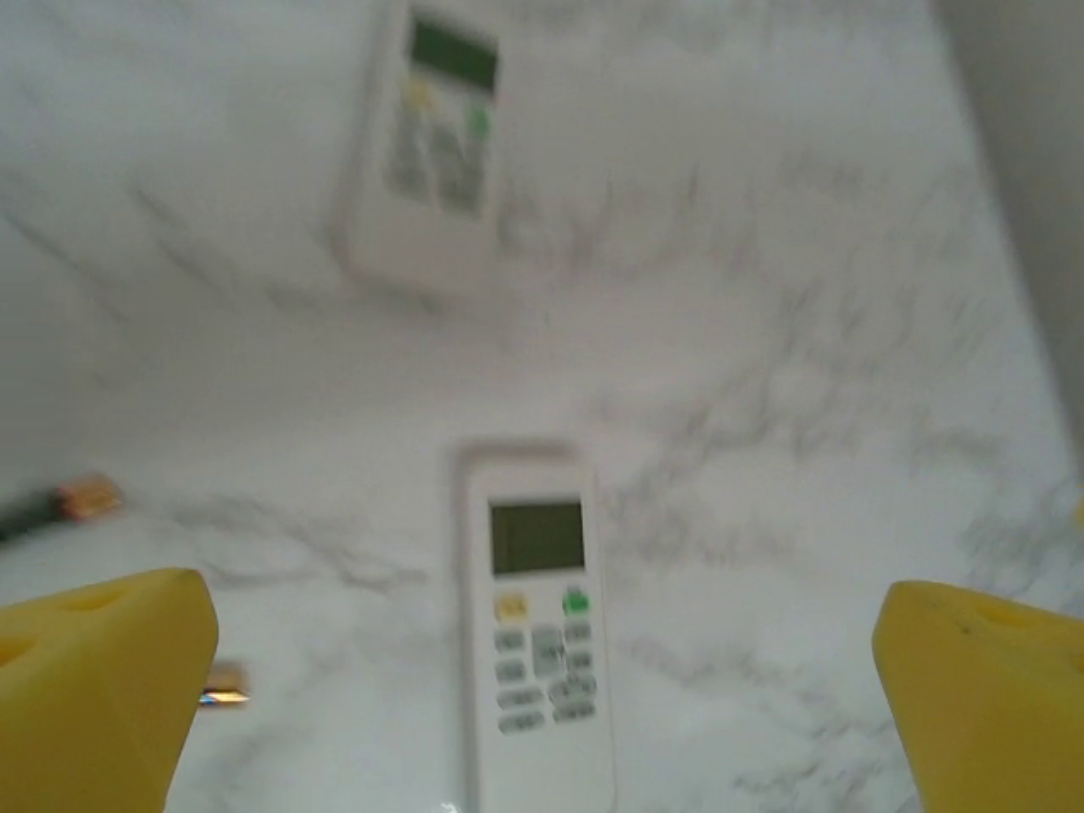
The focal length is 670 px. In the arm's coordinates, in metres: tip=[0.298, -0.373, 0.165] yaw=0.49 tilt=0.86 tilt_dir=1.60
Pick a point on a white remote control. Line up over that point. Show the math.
White remote control: pixel (536, 625)
Where the gripper would land: (344, 576)
Offset right in the picture: about 0.066 m
Offset up in the picture: about -0.016 m
Picture right, in the arm's axes = (cos(yaw), sin(yaw)) = (cos(0.49), sin(0.49)) = (0.882, 0.471)
Picture up, in the arm's axes = (-sin(yaw), cos(yaw)) = (-0.471, 0.882)
Move = offset right * picture right + offset up * picture up = 0.066 * (0.882, 0.471) + (-0.016) * (-0.471, 0.882) = (0.066, 0.017) m
New position = tip + move = (0.298, -0.373) + (0.066, 0.017) = (0.364, -0.356) m
Distance to move = sqrt(0.066^2 + 0.017^2) = 0.068 m
Lined up before the move (within 0.02 m)? 0.068 >= 0.02, so no
